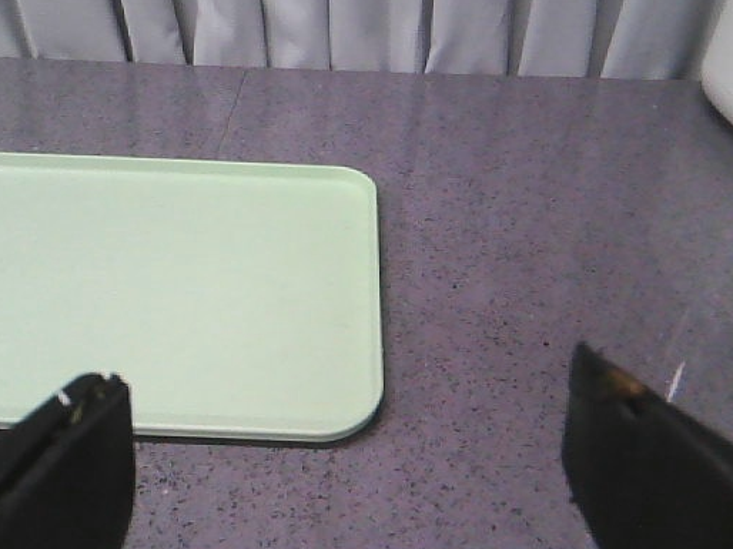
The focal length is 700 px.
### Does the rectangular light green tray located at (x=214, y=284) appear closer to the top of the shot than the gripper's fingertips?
yes

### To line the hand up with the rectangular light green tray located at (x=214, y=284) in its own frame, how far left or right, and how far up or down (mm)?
left: 79, then down: 123

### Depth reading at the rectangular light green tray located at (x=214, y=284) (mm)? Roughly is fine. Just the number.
453

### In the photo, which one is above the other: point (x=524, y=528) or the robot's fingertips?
the robot's fingertips

